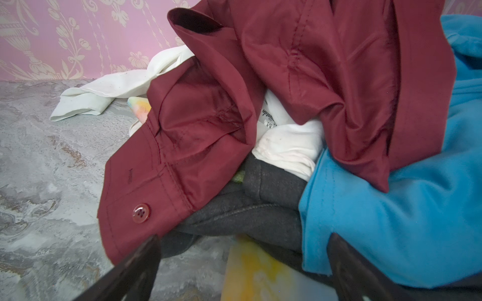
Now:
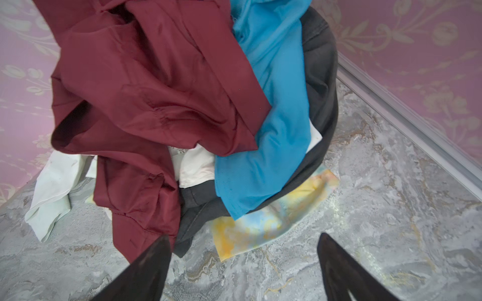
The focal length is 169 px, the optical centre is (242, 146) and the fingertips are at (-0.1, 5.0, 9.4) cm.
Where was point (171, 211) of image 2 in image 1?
[217, 170]
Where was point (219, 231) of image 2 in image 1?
[244, 268]
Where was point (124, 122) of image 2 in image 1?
[251, 41]
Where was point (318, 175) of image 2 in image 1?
out of view
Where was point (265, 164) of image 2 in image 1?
[411, 218]
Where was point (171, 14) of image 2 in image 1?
out of view
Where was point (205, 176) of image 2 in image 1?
[297, 163]
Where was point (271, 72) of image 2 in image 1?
[468, 109]
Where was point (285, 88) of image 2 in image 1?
out of view
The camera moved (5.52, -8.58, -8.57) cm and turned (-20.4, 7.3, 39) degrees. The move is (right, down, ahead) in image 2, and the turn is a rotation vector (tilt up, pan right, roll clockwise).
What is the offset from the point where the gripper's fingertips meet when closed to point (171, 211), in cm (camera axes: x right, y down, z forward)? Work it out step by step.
Same point in image 1: (217, 170)
Lens distortion: small
Corrected for the turn = (217, 170) rotated by (20.4, -7.3, -39) degrees = (197, 132)
Shift in y = 132 − 211 = -79 px
Pixels from centre = 132 − 146 = -14 px
Depth = (focal length × move down − pixels from centre × move ahead) ÷ shift = (169 × (-8.58) − (-14) × (-8.57)) ÷ (-79) = (-1450.02 − 119.98) ÷ (-79) = -1570 ÷ (-79) = 19.9 cm
Right of the camera ≈ -8.4 cm
Down from the camera ≈ 7.1 cm
Offset = (right, down, depth) − fingertips = (-8.4, 7.1, 19.9) − (-0.1, 5.0, 9.4) = (-8.3, 2.1, 10.5) cm
Between the fingers? no
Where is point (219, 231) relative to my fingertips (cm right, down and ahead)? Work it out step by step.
Same point in image 1: (244, 268)
Lens distortion: small
Corrected for the turn = (244, 268) rotated by (20.4, -7.3, -39) degrees = (271, 179)
Shift in x = 271 − 219 = 52 px
Pixels from centre = 271 − 242 = 29 px
Depth = (focal length × move right − pixels from centre × move ahead) ÷ shift = (169 × 5.52 − 29 × (-8.57)) ÷ 52 = (932.88 − (-248.53)) ÷ 52 = 1181.41 ÷ 52 = 22.7 cm
Right of the camera ≈ -3.1 cm
Down from the camera ≈ 10.7 cm
Offset = (right, down, depth) − fingertips = (-3.1, 10.7, 22.7) − (-0.1, 5.0, 9.4) = (-3.0, 5.7, 13.3) cm
Between the fingers? no
